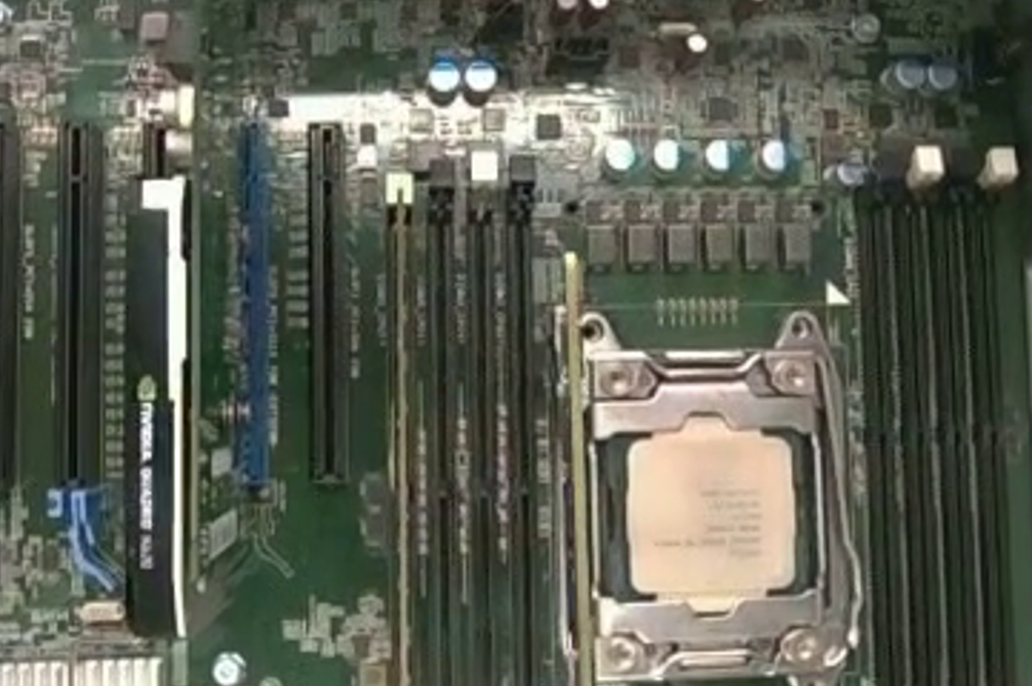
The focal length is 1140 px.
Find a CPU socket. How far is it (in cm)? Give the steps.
Position in the image: (724, 567)
Opposite edges: (716, 353), (729, 679)
Apparent size = √((729 - 716)² + (679 - 353)²) = 326 px
Real size ≈ 8.3 cm
Depth = focal length × real size / apparent size = 1140 × 8.3 / 326 = 29.0 cm
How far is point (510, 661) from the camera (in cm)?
28.6
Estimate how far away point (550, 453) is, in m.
0.292
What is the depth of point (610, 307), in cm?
29.6
